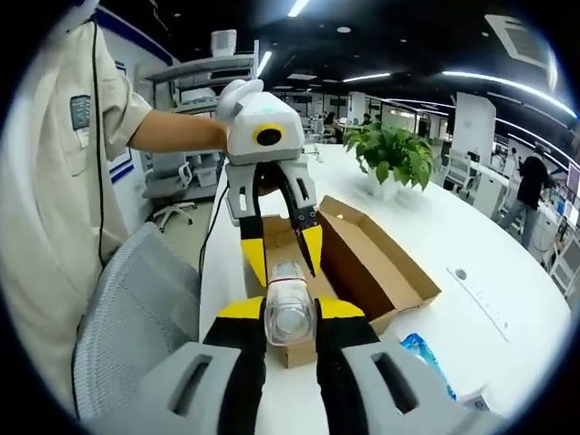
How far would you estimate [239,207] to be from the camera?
185 millimetres

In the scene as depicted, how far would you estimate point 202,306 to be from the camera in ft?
1.006

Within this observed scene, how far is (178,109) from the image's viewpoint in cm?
171.6

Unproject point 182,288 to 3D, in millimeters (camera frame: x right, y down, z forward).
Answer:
(-218, 146, 329)

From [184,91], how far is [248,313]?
432.1 centimetres

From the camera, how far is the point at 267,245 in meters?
0.445

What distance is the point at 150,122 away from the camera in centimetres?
24.0

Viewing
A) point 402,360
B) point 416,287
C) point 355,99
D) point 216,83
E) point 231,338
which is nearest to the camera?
point 402,360

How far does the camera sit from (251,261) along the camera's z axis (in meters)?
0.174

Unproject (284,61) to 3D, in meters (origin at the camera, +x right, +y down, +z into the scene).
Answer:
(-0.135, -4.063, 3.795)

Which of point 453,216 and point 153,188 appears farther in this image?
point 153,188

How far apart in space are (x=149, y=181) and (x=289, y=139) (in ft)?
8.009

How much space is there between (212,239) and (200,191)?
216.9cm

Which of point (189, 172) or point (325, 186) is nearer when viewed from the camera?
point (325, 186)

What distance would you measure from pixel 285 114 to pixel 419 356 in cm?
35.1

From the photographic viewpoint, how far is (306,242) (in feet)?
0.608

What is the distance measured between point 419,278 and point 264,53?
4.799 m

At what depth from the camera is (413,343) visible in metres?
0.196

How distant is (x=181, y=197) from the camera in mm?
2234

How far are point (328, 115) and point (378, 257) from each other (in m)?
6.539

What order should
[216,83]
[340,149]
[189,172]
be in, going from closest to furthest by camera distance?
[340,149], [189,172], [216,83]

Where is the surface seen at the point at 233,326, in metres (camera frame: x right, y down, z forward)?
(-0.025, 0.049, 0.074)

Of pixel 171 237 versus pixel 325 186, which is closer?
pixel 325 186
